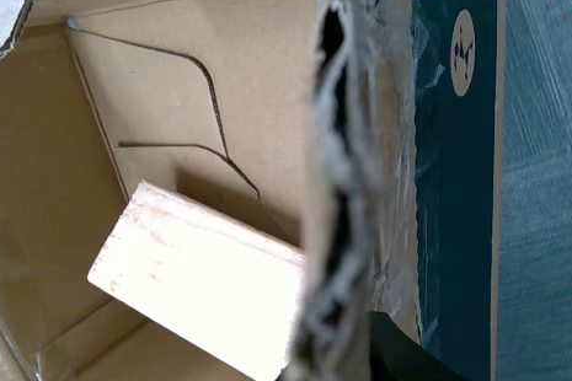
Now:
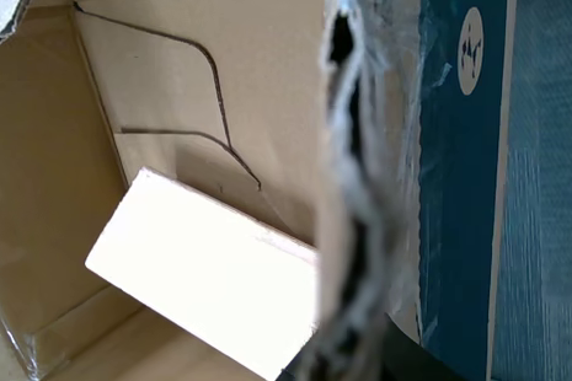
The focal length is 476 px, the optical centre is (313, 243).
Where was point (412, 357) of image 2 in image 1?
on the gripper
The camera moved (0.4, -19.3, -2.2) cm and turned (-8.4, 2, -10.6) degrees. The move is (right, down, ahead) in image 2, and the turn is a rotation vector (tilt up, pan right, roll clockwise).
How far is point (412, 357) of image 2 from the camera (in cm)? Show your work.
In image 1: it moves with the camera, so can't triangulate
Depth by eye ≈ 8.0 cm
